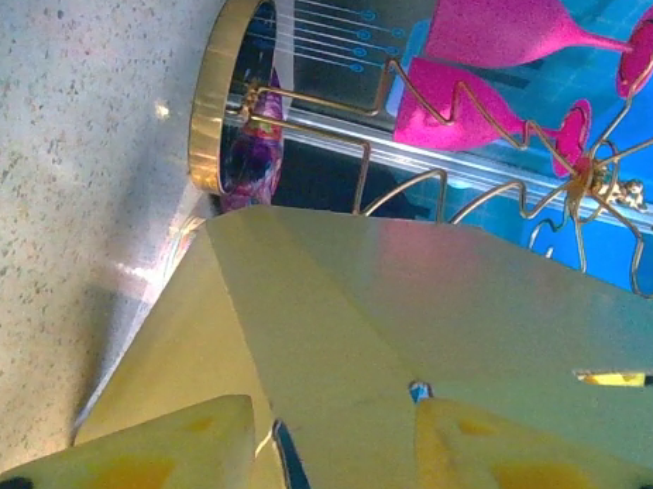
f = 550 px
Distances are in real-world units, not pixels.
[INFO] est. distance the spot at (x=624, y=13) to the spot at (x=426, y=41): 0.241 metres
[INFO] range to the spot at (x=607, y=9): 0.522 metres
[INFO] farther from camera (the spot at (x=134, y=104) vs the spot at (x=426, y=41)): the spot at (x=426, y=41)
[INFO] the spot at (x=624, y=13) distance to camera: 0.520 metres
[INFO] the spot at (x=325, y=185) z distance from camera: 0.880 metres
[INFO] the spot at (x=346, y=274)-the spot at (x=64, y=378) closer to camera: the spot at (x=346, y=274)
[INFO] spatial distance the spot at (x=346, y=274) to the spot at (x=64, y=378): 0.155 metres
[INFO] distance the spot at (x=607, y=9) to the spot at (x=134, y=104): 0.477 metres
